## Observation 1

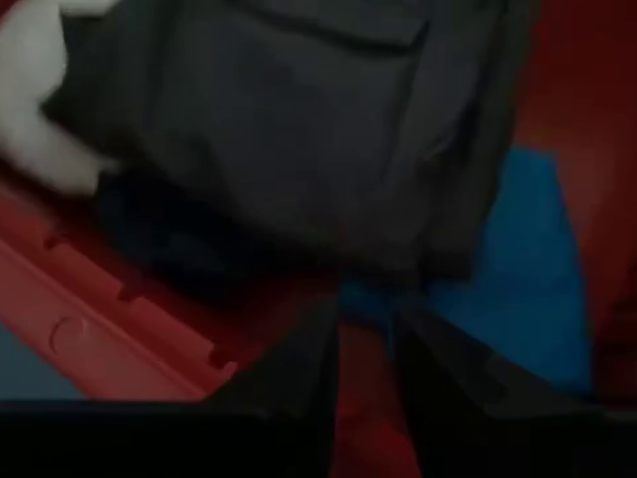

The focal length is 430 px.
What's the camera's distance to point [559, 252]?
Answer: 0.285 meters
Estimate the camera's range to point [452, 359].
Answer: 0.074 meters
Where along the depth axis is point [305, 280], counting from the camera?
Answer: 0.295 meters
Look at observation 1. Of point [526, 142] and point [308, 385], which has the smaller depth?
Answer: point [308, 385]
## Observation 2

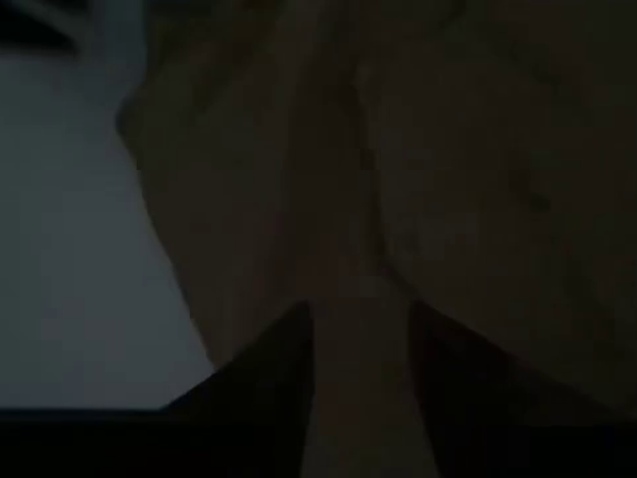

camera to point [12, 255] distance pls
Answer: 0.300 meters
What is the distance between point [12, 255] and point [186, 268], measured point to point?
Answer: 0.149 meters
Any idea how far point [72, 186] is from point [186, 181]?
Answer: 0.094 meters
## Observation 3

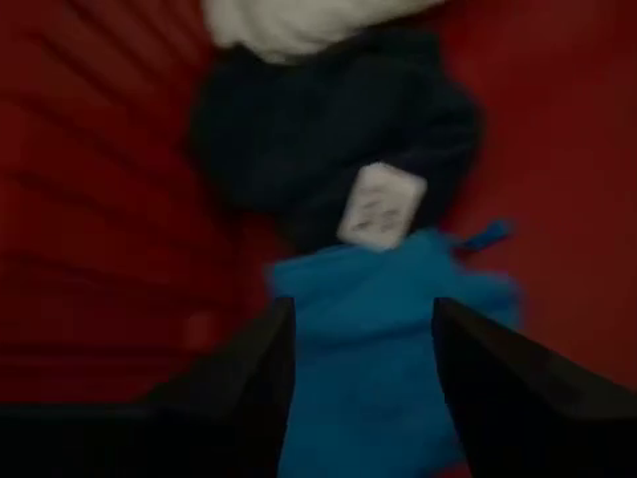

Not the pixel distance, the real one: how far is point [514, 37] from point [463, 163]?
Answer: 0.118 meters
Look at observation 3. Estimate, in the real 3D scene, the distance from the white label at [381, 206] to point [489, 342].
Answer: 0.204 meters
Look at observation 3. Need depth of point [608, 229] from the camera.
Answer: 0.267 meters
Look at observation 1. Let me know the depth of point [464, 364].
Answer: 0.071 meters
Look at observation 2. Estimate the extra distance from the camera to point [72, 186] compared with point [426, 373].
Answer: 0.188 meters
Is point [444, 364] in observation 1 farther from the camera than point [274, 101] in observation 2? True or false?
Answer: false
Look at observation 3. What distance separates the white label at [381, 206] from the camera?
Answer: 0.280 meters
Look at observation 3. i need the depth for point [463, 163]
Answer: 0.283 meters
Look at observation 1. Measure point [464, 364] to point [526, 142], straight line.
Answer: 0.290 meters
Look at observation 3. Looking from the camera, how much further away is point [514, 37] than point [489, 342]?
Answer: 0.240 meters
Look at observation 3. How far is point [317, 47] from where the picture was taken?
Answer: 0.330 meters
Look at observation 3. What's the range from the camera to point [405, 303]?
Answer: 0.257 meters
